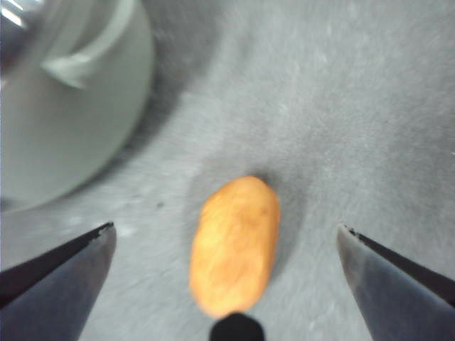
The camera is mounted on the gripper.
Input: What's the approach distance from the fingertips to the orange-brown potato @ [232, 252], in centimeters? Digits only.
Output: 4.8
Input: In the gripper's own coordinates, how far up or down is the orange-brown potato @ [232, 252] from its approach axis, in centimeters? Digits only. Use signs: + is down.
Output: 4.5
